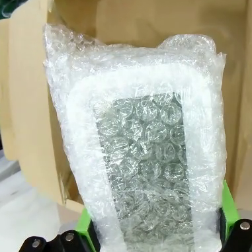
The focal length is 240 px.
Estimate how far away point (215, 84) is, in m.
0.100
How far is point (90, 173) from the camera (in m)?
0.108
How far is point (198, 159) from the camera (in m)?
0.106
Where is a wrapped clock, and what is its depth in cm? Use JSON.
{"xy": [147, 163], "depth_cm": 10.7}
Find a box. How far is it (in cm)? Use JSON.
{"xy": [140, 4], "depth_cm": 24.9}
